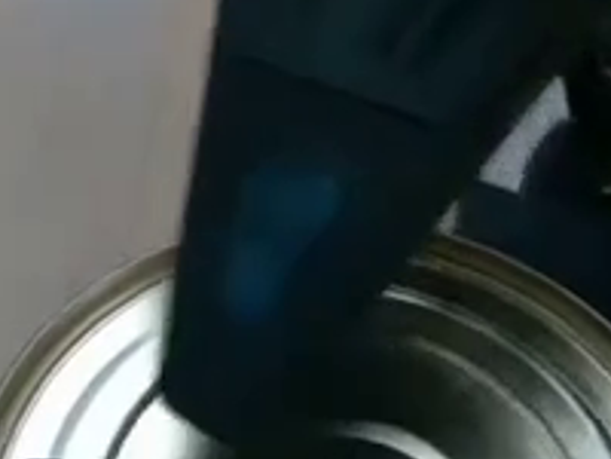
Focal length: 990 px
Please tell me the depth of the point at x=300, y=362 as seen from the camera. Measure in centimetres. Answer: 9.8 centimetres.
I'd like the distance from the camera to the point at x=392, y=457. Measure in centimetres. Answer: 11.6 centimetres.
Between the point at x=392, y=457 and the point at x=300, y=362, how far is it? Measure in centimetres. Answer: 2.5 centimetres.
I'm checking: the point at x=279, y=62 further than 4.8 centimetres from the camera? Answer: Yes.
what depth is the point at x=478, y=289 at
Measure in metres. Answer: 0.127 metres.
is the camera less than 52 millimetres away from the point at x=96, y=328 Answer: No.
